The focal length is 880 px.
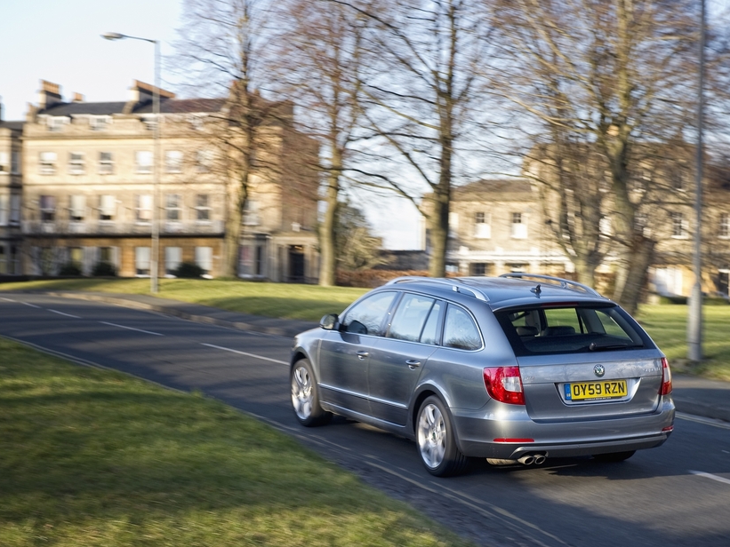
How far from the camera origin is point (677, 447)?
8870 mm

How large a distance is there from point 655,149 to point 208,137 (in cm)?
2285

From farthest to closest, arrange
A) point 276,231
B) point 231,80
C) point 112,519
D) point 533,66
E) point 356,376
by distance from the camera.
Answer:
point 276,231 > point 231,80 > point 533,66 > point 356,376 > point 112,519

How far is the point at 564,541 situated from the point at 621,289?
50.9 ft

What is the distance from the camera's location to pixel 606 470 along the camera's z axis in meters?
7.75

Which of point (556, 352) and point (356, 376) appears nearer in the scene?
point (556, 352)

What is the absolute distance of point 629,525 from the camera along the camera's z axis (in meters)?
6.06

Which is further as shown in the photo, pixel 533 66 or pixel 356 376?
pixel 533 66

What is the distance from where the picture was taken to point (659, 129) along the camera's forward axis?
22165mm

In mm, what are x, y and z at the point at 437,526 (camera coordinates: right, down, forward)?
(466, 1616, 5612)

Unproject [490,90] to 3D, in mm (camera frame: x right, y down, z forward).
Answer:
(3147, -4608, 22043)

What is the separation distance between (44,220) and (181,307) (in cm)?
4251

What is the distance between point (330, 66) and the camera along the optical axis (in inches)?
1096

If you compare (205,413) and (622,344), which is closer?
(622,344)

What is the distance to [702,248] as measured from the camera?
27.9 meters

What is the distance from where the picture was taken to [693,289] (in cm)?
1532

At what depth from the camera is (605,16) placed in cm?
2056

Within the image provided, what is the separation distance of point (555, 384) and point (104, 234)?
64.4 meters

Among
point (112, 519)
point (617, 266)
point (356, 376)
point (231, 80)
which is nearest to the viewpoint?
point (112, 519)

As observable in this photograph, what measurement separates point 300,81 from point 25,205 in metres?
45.9

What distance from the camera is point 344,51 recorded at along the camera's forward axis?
27791 millimetres

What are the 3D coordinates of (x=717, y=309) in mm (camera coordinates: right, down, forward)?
(18439, 1886, 45851)

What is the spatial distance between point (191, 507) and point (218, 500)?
260mm
